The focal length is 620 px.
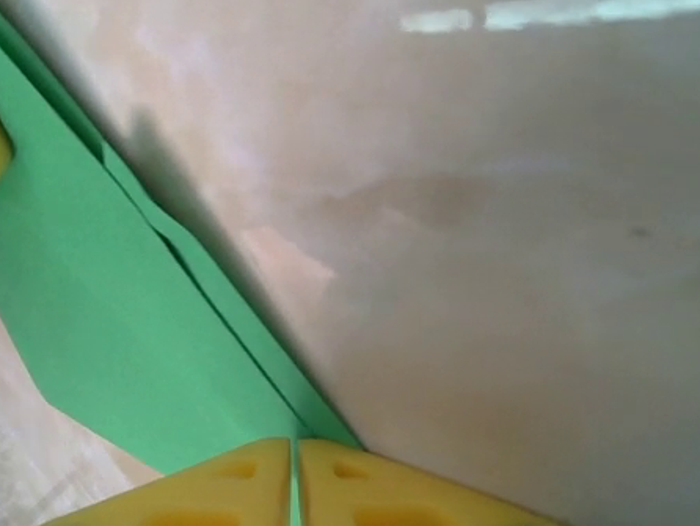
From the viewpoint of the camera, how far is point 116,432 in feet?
0.480

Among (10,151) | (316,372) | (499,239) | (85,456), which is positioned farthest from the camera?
(85,456)

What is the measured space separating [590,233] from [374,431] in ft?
0.138

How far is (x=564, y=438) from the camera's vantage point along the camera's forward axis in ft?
0.215

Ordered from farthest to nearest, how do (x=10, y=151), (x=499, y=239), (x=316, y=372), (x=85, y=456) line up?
1. (x=85, y=456)
2. (x=10, y=151)
3. (x=316, y=372)
4. (x=499, y=239)

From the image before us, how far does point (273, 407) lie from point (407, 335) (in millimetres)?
32

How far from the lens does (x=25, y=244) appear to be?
142mm

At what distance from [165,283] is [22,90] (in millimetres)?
46

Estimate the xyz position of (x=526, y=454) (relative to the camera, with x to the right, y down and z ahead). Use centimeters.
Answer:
(1.9, 2.1, 6.9)

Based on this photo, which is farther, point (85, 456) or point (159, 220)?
point (85, 456)

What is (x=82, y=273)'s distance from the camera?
0.412 feet

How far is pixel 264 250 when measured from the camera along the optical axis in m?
0.086

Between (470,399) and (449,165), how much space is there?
2.7 centimetres

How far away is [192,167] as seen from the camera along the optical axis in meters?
0.089

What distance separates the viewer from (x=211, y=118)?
8.3 centimetres

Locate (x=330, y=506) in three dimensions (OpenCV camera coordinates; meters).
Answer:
(-0.002, 0.027, 0.070)

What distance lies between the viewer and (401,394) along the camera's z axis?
0.078 m

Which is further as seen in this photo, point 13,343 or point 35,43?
point 13,343

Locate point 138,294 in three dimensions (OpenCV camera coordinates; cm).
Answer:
(-3.9, 0.6, 11.3)

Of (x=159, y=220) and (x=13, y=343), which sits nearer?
(x=159, y=220)

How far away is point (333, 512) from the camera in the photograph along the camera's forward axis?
0.069 metres

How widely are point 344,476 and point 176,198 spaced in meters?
0.048

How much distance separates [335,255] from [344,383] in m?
0.019
